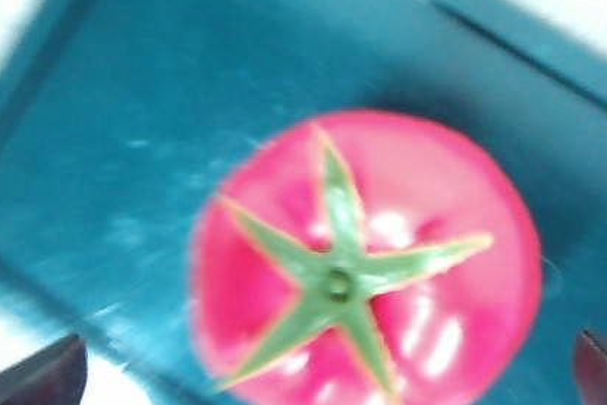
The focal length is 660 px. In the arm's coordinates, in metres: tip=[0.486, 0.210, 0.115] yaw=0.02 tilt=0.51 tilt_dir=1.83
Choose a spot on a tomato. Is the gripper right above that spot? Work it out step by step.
Tomato: at (365, 254)
Spot straight below the gripper: (340, 347)
Offset right in the picture: about 0.005 m
Offset up in the picture: about 0.018 m
Picture right, in the arm's axes = (cos(yaw), sin(yaw)) = (cos(0.02), sin(0.02)) = (1.000, 0.020)
Picture up, in the arm's axes = (-sin(yaw), cos(yaw)) = (-0.020, 1.000)
Move = offset right * picture right + offset up * picture up = 0.005 * (1.000, 0.020) + 0.018 * (-0.020, 1.000) = (0.005, 0.018) m
New position = tip + move = (0.486, 0.210) + (0.005, 0.018) = (0.491, 0.228) m
Distance to move = sqrt(0.005^2 + 0.018^2) = 0.019 m
Lined up (within 0.02 m)? 0.019 < 0.02, so yes
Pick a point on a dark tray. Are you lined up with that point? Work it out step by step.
Dark tray: at (227, 5)
Spot straight below the gripper: (340, 347)
Offset right in the picture: about -0.041 m
Offset up in the picture: about 0.096 m
Picture right, in the arm's axes = (cos(yaw), sin(yaw)) = (cos(0.02), sin(0.02)) = (1.000, 0.020)
Picture up, in the arm's axes = (-sin(yaw), cos(yaw)) = (-0.020, 1.000)
Move = offset right * picture right + offset up * picture up = -0.041 * (1.000, 0.020) + 0.096 * (-0.020, 1.000) = (-0.043, 0.095) m
New position = tip + move = (0.486, 0.210) + (-0.043, 0.095) = (0.443, 0.305) m
Distance to move = sqrt((-0.043)^2 + 0.095^2) = 0.104 m
Lined up (within 0.02 m)? 0.104 >= 0.02, so no
